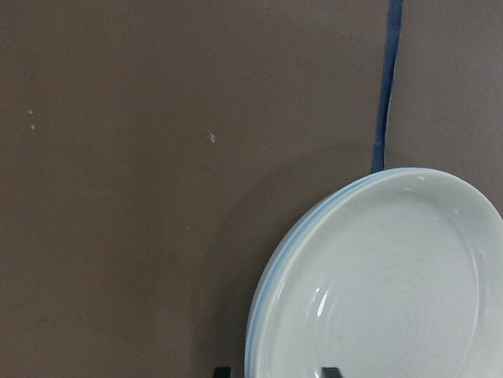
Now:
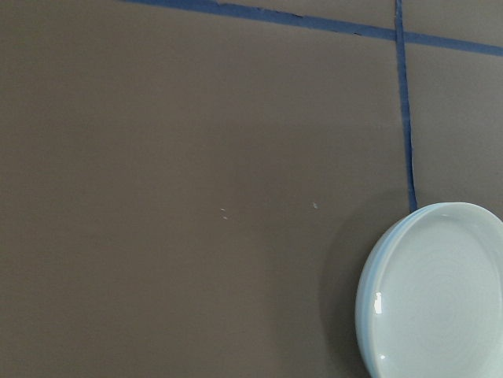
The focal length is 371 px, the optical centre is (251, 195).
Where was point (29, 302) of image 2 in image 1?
out of view
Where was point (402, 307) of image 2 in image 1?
[328, 314]
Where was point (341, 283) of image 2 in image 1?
[239, 265]
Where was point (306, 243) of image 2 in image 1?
[188, 196]
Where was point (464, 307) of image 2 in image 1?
[421, 324]
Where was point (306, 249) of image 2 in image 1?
[188, 204]
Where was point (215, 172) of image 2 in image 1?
[30, 43]
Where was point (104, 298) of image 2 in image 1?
out of view
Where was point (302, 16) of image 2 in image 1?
out of view
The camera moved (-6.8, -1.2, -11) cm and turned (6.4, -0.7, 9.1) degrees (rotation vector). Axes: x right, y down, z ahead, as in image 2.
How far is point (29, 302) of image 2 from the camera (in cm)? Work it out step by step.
Same point in image 1: out of view, so can't triangulate
Estimated depth ≈ 21.9 cm
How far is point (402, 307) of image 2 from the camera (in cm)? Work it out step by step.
Same point in image 1: (328, 314)
Lens distortion: small
Corrected for the turn = (328, 314) rotated by (-6.4, 0.7, -9.1) degrees = (358, 347)
Shift in x = 358 - 402 = -44 px
Pixels from centre = 358 - 251 = 107 px
Depth = (focal length * move right - pixels from centre * move ahead) / shift = (371 * (-6.8) - 107 * (-11)) / (-44) = (-2522.8 - (-1177)) / (-44) = -1345.8 / (-44) = 30.6 cm
